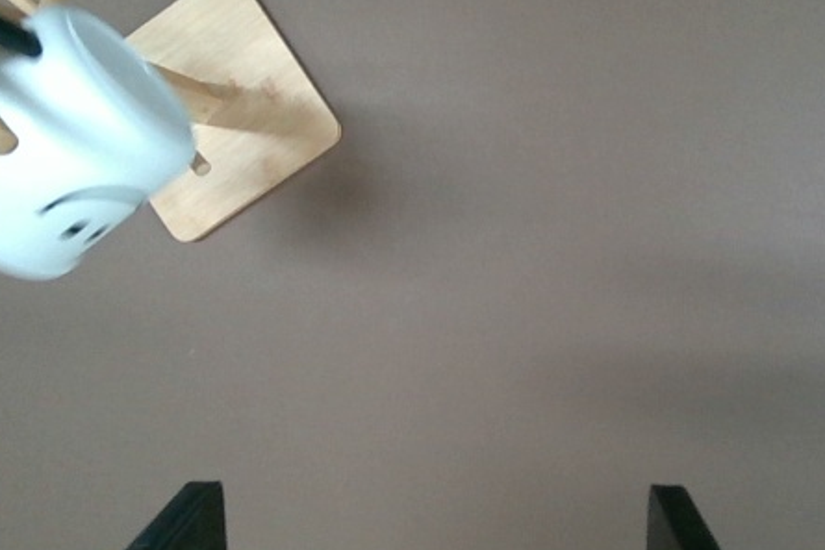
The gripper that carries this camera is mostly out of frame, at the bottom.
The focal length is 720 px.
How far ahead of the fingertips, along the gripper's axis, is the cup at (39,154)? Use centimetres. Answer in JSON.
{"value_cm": 11.9}
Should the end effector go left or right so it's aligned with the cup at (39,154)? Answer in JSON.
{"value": "left"}
